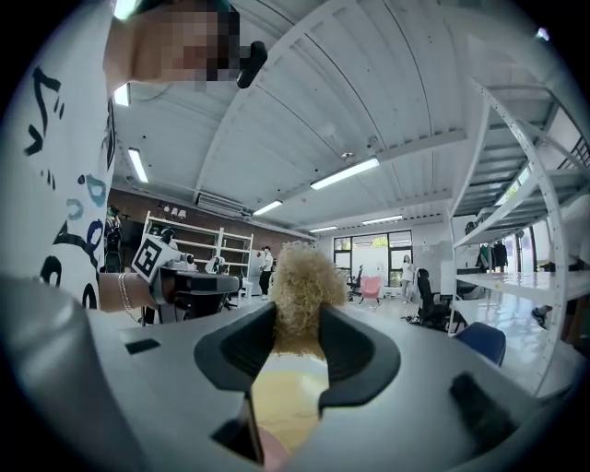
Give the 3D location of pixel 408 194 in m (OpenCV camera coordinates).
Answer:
(2.793, -1.026, 2.887)

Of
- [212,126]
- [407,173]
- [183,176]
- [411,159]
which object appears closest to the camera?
[212,126]

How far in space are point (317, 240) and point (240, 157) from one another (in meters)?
3.914

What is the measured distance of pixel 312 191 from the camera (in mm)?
2908

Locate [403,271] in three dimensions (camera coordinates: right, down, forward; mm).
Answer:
(3382, 1161, 3771)

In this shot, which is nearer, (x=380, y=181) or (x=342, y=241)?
(x=380, y=181)

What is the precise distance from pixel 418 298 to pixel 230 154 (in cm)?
617.0

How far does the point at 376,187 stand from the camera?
2838mm

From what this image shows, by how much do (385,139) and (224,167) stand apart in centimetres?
289.2

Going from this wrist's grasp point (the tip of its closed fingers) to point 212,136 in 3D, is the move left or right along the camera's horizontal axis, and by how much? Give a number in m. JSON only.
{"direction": "left", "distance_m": 1.316}

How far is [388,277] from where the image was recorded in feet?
14.837

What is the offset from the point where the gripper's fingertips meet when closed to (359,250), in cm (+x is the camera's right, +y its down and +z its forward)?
(242.4, 52.8, 504.7)

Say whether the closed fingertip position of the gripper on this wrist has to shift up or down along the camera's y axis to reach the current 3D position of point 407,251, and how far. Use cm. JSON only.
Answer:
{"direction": "down", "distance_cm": 50.8}

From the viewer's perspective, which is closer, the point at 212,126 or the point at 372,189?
the point at 212,126

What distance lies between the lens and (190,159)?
209.2cm

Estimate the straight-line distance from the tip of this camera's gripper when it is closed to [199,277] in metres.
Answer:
0.163

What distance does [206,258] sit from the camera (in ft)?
12.290

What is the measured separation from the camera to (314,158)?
7.210 ft

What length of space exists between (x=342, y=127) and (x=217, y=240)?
4.229 m

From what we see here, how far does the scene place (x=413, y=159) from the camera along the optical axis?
1796 mm

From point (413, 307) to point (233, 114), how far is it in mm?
5561

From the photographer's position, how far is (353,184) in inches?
112.09

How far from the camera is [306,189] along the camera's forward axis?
2.912 metres

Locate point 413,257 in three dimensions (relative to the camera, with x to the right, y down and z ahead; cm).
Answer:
(387.1, 74.6, 384.8)

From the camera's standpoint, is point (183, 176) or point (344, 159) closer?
point (344, 159)

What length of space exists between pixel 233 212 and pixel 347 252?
417.6 cm

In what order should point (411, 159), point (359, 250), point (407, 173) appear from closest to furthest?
point (411, 159), point (407, 173), point (359, 250)
